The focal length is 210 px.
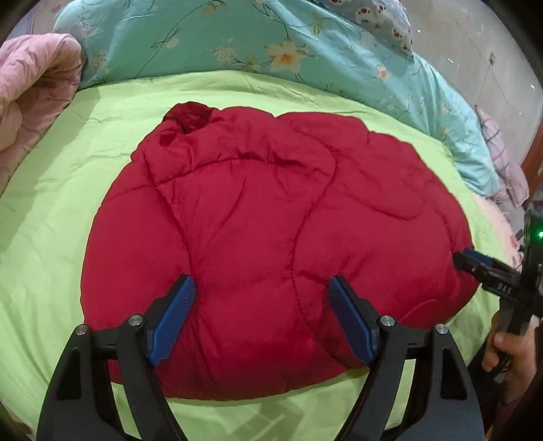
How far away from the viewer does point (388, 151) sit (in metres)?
0.23

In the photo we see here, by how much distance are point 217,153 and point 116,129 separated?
296mm

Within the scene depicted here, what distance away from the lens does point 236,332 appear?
93 mm

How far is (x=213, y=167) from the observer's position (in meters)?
0.15

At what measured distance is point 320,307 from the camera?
0.345 feet

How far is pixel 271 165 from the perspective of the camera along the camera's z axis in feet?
0.54

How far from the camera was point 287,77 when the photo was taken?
1.517 ft

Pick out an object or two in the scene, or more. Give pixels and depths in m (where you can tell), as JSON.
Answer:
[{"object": "lime-green bedsheet", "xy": [51, 221]}, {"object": "patterned pillow", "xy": [384, 20]}, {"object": "pink quilt", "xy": [30, 91]}, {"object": "red quilted puffer jacket", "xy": [258, 217], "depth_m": 0.128}, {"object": "teal floral duvet", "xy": [237, 40]}]

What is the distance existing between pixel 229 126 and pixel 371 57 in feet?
1.93

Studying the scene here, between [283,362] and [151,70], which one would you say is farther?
[151,70]

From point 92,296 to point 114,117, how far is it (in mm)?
397

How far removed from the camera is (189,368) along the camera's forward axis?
0.284ft

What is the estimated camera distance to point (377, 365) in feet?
0.16

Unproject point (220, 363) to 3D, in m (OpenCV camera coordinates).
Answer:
(-0.021, 0.073, 0.088)

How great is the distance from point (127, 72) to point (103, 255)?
543mm

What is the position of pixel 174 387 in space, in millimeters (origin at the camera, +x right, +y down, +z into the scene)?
(-50, 95, 84)

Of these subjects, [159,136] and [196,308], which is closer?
[196,308]

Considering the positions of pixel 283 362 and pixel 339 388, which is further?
pixel 339 388
